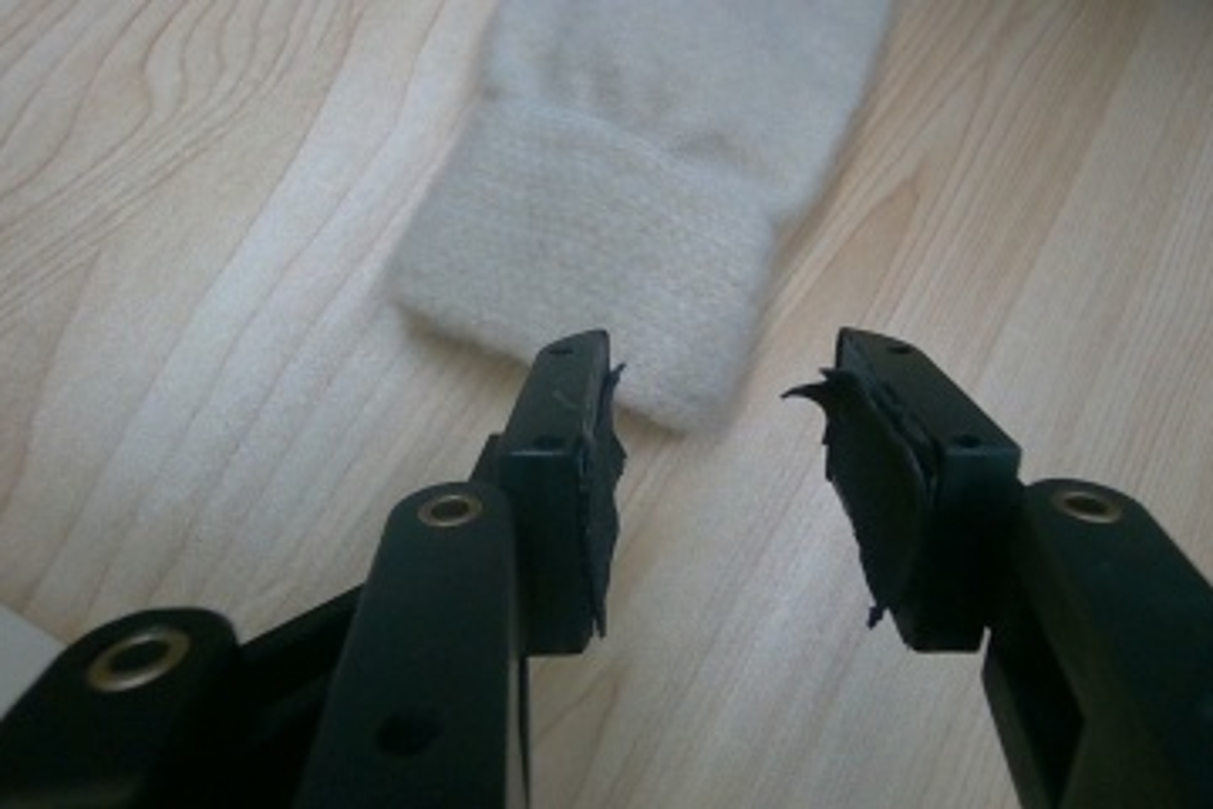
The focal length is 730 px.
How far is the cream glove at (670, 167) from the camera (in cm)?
17.6
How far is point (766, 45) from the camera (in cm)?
19.7
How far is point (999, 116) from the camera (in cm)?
20.5
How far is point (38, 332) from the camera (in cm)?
14.0
